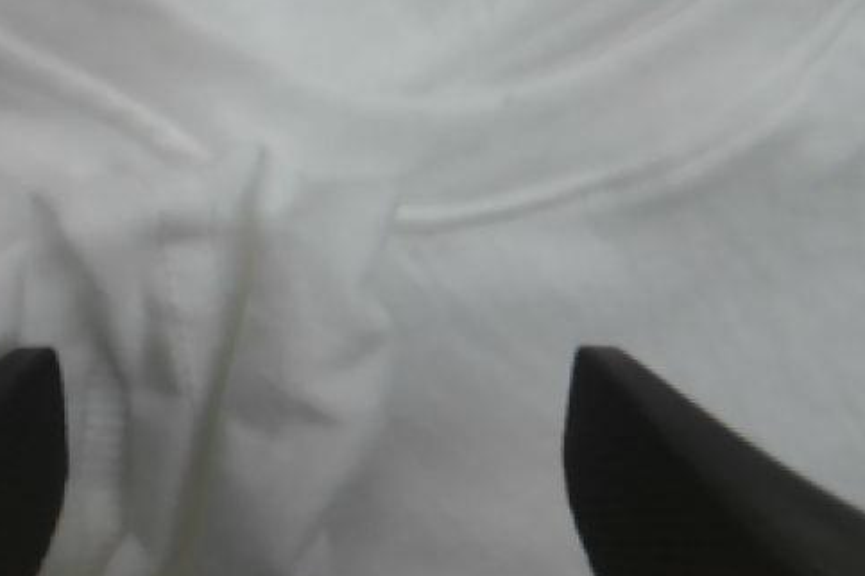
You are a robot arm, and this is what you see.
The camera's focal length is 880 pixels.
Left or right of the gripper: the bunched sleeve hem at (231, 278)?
left
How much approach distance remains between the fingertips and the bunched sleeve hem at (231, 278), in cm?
0.6
